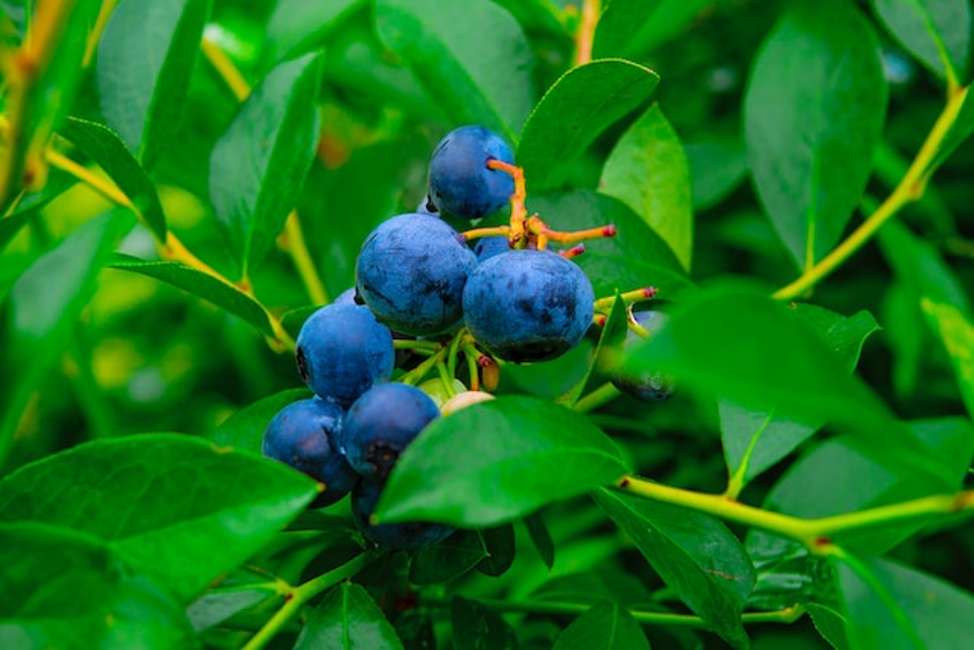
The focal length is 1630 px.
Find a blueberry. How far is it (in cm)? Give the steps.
Location: (528, 305)
Edges: (463, 305), (591, 305)
Size in pixels = 591 - 463 = 128 px
Real size ≈ 1.7 cm
Depth = focal length · real size / size in pixels = 1630 · 1.7 / 128 = 21.6 cm
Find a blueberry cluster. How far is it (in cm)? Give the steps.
Location: (437, 318)
Edges: (315, 504), (522, 178)
Size in pixels = √((522 - 315)² + (504 - 178)²) = 386 px
Real size ≈ 5.1 cm
Depth = focal length · real size / size in pixels = 1630 · 5.1 / 386 = 21.5 cm
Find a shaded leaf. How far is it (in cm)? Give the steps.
Location: (498, 463)
Edges: (382, 493), (611, 442)
Size in pixels = √((611 - 382)² + (493 - 442)²) = 235 px
Real size ≈ 2.7 cm
Depth = focal length · real size / size in pixels = 1630 · 2.7 / 235 = 18.7 cm
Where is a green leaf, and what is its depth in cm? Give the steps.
Location: (776, 369)
Edges: (670, 317), (950, 478)
Size in pixels = √((950 - 670)² + (478 - 317)²) = 323 px
Real size ≈ 3.3 cm
Depth = focal length · real size / size in pixels = 1630 · 3.3 / 323 = 16.7 cm
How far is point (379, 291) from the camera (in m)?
0.219
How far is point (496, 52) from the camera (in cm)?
28.2
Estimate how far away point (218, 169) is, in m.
0.277
